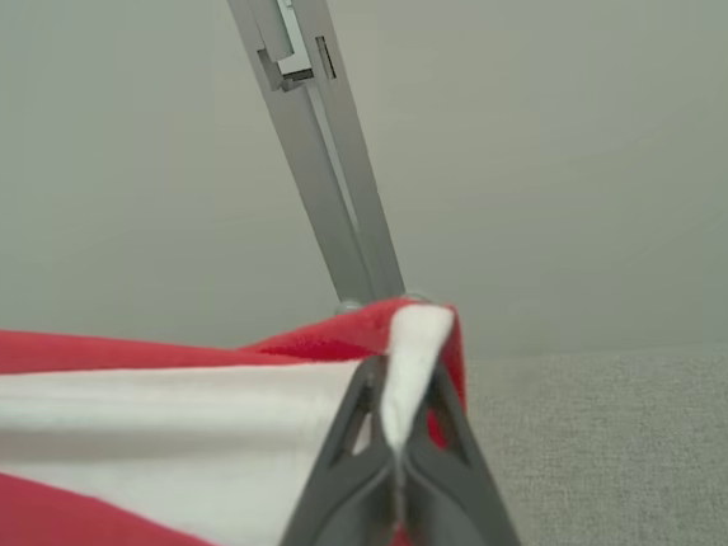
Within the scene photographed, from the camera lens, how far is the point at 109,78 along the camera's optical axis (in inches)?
23.70

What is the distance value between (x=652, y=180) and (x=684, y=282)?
0.110 meters

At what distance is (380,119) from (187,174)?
0.209 meters

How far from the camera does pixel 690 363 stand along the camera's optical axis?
30.2 centimetres

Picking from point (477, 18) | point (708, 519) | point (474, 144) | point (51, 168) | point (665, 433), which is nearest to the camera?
point (708, 519)

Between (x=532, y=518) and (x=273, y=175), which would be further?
(x=273, y=175)

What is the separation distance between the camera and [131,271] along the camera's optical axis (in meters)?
0.725

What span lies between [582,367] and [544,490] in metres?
0.092

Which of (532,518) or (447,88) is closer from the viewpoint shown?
(532,518)

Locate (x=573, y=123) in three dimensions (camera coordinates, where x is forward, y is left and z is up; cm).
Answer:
(52.5, -17.4, 12.3)

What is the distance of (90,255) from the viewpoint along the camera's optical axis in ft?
2.383

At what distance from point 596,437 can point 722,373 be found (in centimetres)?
7.5

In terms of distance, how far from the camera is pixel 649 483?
240 millimetres

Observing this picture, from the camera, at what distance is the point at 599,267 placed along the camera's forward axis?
58.7 cm

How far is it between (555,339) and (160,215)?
43.4 cm

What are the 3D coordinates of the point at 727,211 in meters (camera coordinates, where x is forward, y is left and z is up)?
(0.532, -0.311, 0.053)

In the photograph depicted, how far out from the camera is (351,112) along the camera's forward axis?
0.568 meters

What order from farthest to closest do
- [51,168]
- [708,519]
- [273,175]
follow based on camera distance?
[51,168] → [273,175] → [708,519]

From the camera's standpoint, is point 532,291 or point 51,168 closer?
point 532,291

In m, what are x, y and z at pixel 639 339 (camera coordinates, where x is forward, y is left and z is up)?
(0.614, -0.275, -0.067)

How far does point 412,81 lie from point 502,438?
13.75 inches

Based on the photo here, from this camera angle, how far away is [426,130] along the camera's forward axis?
55.8 cm

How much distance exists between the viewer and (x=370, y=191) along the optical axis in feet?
1.980
